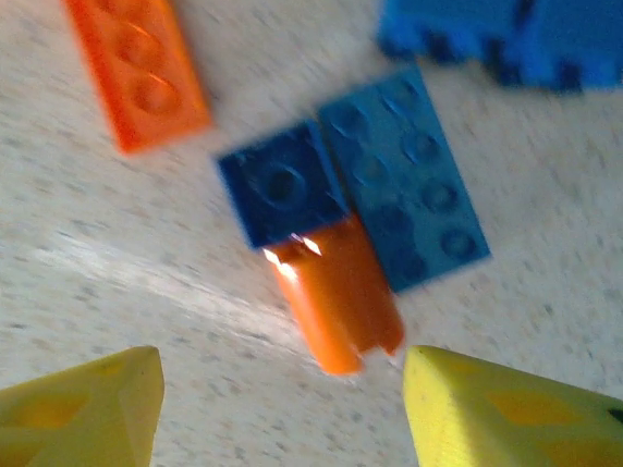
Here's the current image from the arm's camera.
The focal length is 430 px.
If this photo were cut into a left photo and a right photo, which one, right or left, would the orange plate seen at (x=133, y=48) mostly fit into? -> Left
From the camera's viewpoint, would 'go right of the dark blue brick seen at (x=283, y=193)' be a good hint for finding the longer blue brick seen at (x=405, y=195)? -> Yes
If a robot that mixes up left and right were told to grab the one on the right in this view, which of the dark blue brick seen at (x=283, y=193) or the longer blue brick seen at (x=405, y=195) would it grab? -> The dark blue brick
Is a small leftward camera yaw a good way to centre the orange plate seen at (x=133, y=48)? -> Yes
